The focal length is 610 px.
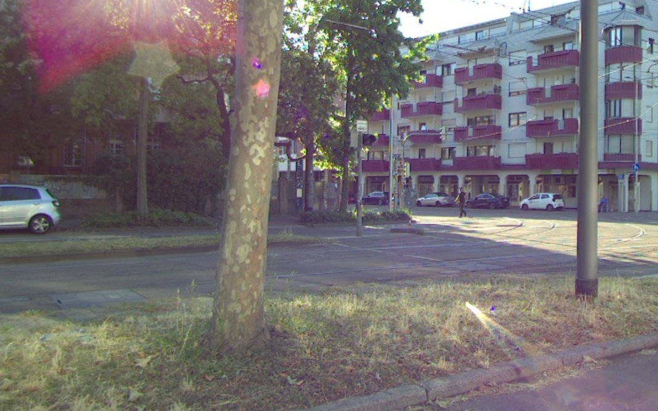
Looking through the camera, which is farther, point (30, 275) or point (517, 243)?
point (517, 243)

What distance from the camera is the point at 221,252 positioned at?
4575 millimetres

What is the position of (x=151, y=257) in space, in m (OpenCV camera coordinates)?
(-3.63, 1.01, 12.82)

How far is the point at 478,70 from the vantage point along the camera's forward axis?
5596 centimetres

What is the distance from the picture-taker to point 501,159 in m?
55.4

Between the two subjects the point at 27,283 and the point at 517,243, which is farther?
the point at 517,243

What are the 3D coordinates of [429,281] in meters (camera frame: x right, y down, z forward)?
(1.44, 1.03, 8.61)

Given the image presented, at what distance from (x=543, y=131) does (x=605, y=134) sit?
20.4ft

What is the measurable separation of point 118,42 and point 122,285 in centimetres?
1407

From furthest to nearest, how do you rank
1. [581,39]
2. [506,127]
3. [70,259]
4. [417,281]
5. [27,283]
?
[506,127] → [70,259] → [27,283] → [417,281] → [581,39]

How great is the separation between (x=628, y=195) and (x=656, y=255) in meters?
42.7

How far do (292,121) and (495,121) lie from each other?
32.8m

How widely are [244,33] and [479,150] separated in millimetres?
56467

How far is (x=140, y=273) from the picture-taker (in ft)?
34.8

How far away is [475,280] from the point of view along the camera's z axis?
28.3 feet

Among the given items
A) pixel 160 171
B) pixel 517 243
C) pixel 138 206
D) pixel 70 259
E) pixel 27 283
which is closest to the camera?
pixel 27 283

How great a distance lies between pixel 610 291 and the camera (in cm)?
711

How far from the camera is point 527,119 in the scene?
51.9 m

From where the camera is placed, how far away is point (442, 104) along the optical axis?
202 ft

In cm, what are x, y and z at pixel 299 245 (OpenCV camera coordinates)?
(-73, 95, 1538)

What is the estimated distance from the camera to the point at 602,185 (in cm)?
5266

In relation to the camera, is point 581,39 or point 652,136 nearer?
point 581,39

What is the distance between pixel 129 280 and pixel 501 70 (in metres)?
51.8
